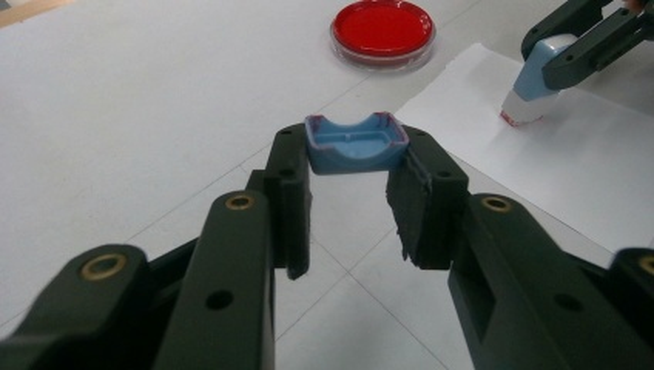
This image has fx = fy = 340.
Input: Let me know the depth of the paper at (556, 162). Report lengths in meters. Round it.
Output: about 0.19 meters
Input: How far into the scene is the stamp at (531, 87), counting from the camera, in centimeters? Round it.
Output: about 18 centimeters
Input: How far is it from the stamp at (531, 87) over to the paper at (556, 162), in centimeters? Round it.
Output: about 5 centimeters
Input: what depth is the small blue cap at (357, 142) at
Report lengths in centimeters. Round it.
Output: about 11 centimeters
